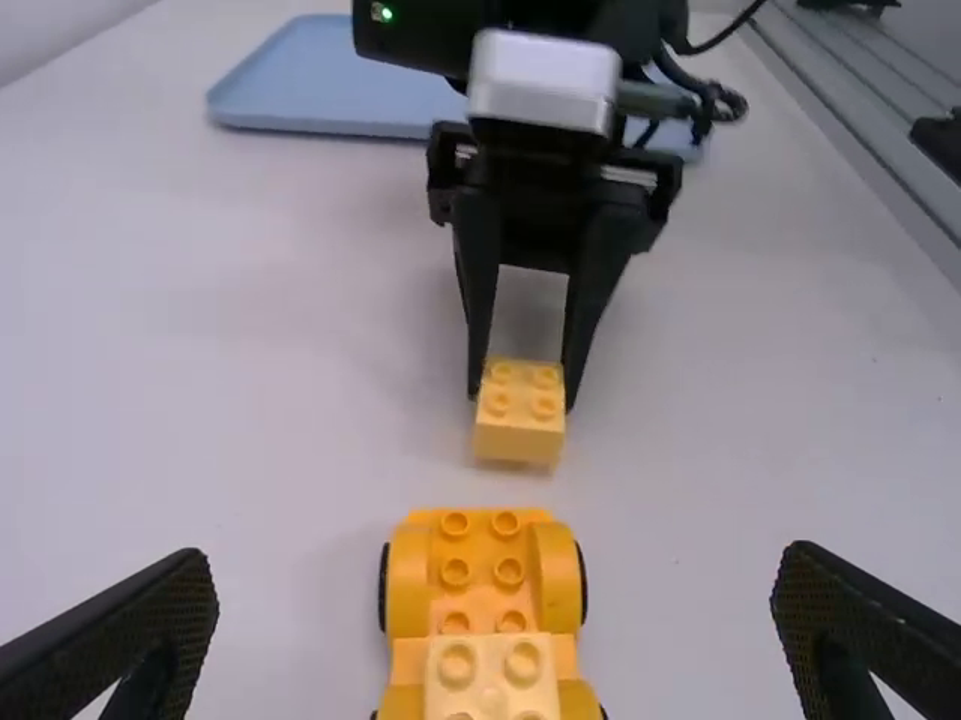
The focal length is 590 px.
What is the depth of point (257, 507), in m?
0.211
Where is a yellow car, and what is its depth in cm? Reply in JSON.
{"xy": [482, 593], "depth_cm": 17.2}
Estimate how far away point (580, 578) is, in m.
0.168
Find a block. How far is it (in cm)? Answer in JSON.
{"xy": [518, 423], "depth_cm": 21.2}
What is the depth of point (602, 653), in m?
0.183
